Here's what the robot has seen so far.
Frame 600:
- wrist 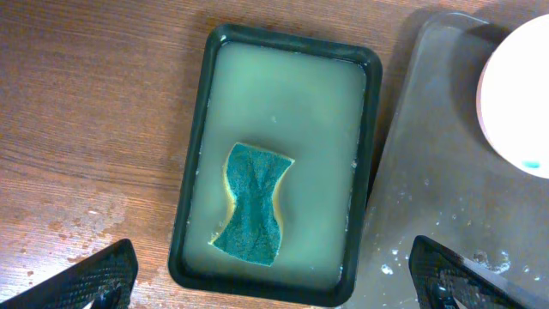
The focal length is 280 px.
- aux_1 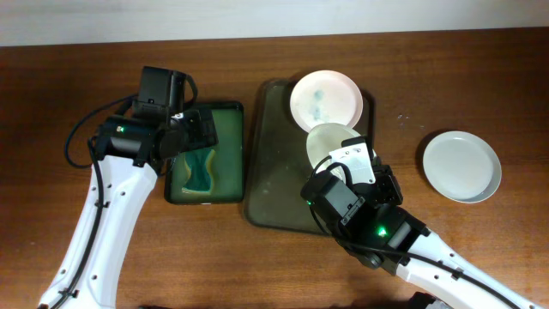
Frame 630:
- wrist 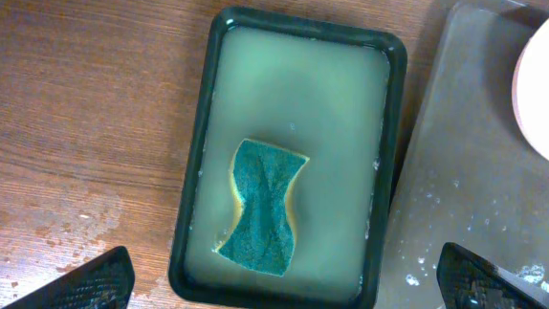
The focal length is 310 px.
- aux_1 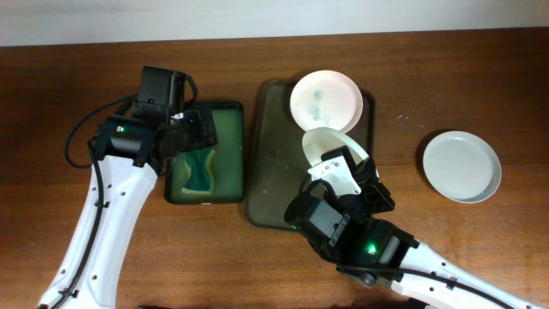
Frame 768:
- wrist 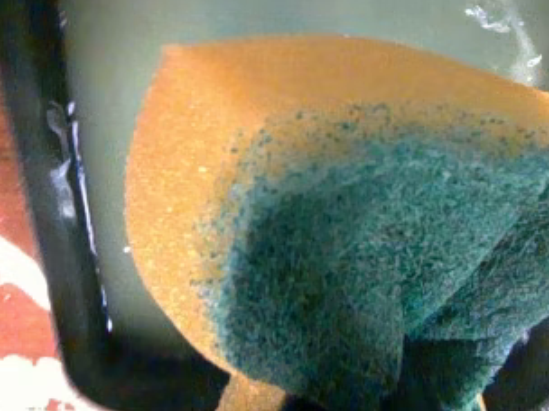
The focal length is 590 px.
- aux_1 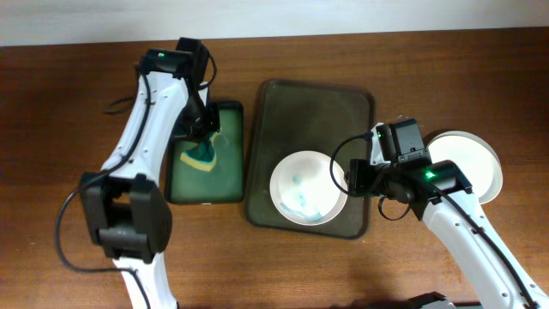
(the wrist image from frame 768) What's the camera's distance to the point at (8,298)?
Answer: 275 mm.
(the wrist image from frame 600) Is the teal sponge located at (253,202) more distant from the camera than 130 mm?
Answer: Yes.
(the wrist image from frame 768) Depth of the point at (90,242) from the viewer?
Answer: Roughly 237 mm from the viewpoint.
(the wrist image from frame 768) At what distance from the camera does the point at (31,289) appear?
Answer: The point at (31,289) sits about 271 mm away.
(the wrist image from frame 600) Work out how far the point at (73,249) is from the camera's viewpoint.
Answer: Somewhere near 302 mm.
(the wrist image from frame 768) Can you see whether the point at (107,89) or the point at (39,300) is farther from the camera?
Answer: The point at (39,300), by depth.
